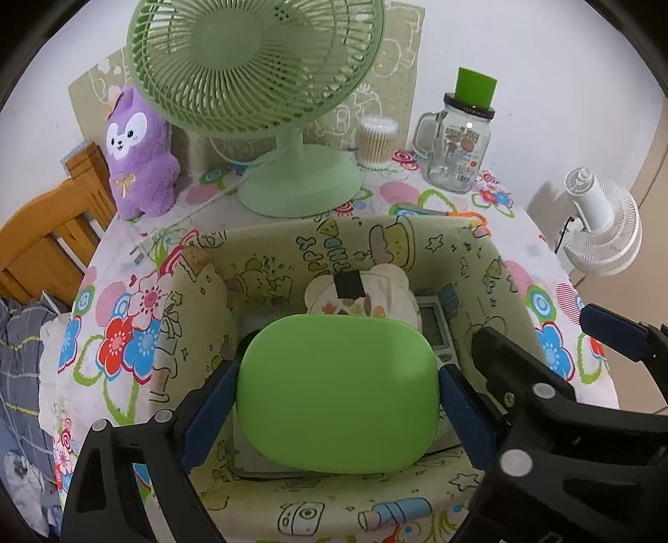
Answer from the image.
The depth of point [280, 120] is 7 inches.
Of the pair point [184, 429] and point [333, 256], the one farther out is point [333, 256].
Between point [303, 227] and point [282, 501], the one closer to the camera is point [282, 501].
